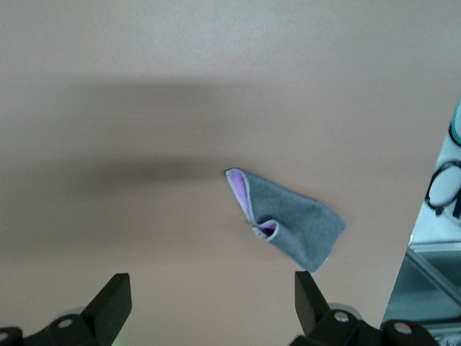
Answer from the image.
> What's the horizontal offset of the towel near (295, 223) from the tool tip in this view?
117 millimetres to the right
> what's the forward distance to the towel near (295, 223) from the fingertips along the tool axis
approx. 285 millimetres
